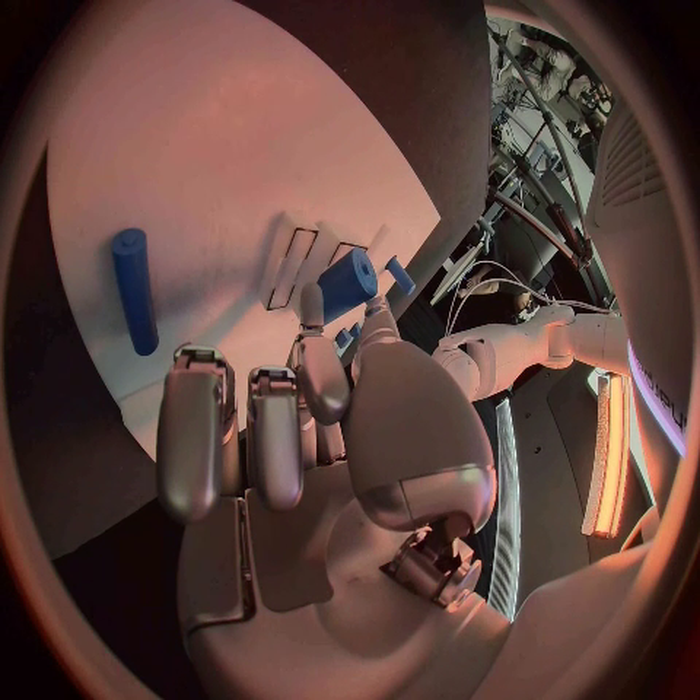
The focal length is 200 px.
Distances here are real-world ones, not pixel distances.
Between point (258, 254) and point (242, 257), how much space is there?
1.1cm

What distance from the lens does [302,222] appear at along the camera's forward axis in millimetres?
104

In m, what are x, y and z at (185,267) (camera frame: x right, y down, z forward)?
(-0.079, -0.033, 0.076)

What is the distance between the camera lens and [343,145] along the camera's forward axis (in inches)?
3.54

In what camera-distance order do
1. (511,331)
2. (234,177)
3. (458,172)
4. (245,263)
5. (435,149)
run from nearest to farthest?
(234,177), (245,263), (435,149), (458,172), (511,331)

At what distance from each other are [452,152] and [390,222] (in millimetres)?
112

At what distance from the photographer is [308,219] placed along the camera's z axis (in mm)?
110

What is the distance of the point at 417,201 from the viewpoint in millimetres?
194

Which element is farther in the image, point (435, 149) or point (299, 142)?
point (435, 149)

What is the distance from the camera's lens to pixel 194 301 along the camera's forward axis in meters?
0.093

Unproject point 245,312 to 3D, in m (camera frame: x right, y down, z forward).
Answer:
(-0.074, -0.022, 0.135)

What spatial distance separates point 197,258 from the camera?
0.257 ft

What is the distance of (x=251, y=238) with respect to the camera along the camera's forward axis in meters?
0.096

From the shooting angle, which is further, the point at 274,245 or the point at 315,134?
the point at 274,245

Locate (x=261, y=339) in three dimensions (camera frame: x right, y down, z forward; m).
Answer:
(-0.079, -0.008, 0.176)

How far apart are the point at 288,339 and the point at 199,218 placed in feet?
0.500

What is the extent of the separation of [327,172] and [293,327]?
135 mm

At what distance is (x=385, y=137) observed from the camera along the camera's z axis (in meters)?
0.102

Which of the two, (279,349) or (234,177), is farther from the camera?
(279,349)

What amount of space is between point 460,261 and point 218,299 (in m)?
1.694

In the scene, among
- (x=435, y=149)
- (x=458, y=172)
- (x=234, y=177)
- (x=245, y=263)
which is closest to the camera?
(x=234, y=177)

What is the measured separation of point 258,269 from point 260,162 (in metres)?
0.056

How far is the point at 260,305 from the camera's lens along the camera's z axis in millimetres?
142
